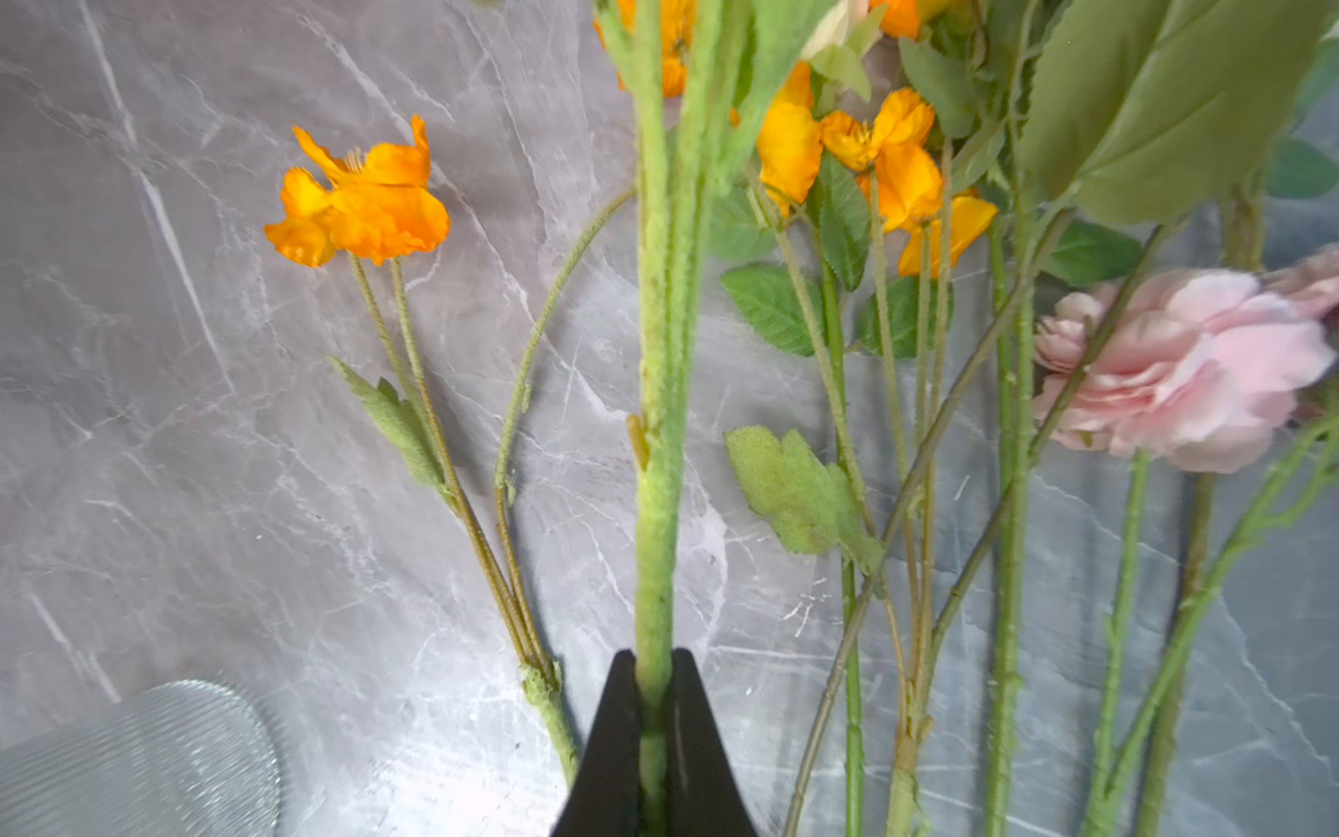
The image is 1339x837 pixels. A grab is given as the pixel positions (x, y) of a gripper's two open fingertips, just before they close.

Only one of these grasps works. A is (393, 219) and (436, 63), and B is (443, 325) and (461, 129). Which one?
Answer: B

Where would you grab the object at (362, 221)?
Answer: [[296, 188], [499, 225]]

